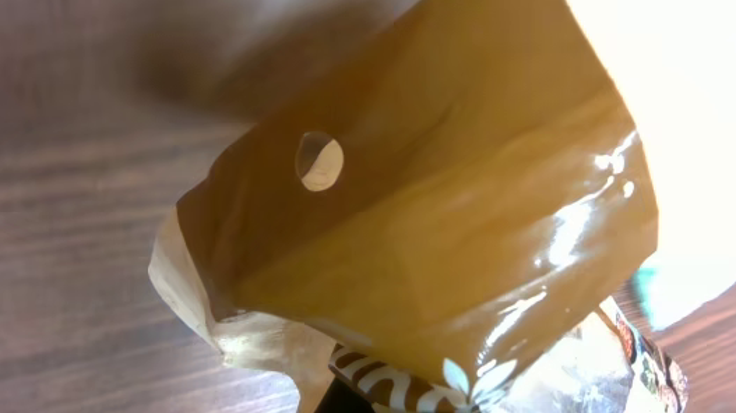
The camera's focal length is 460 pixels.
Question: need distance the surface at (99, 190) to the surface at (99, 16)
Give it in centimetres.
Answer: 5.6

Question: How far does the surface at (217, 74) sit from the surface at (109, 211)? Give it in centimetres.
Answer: 6.1

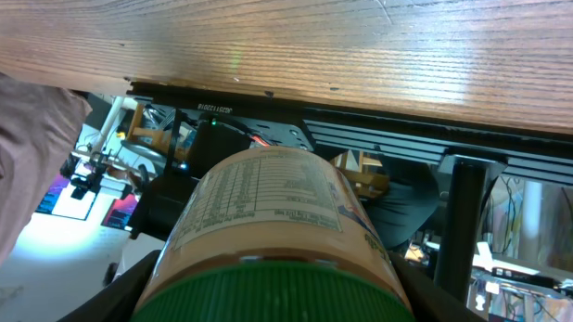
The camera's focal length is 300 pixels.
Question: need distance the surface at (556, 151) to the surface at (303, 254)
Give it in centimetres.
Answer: 25.0

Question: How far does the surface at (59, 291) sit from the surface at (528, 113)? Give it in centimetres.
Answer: 411.7

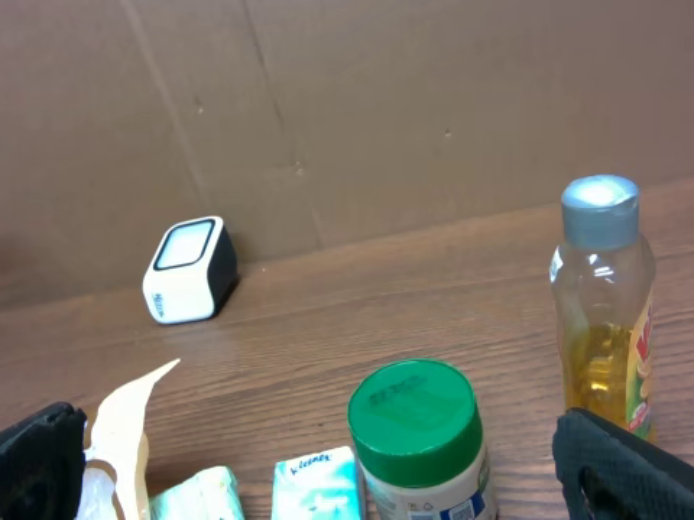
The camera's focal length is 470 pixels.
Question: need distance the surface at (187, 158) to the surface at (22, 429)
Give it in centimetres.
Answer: 59.7

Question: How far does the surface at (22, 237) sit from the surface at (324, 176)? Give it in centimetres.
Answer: 51.0

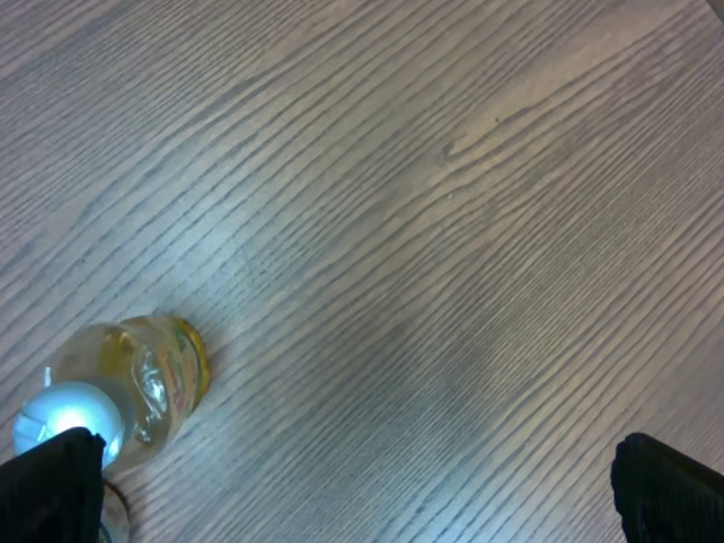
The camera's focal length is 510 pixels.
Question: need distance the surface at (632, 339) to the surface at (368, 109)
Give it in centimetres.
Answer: 25.4

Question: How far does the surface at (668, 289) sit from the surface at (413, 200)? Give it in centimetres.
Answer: 20.8

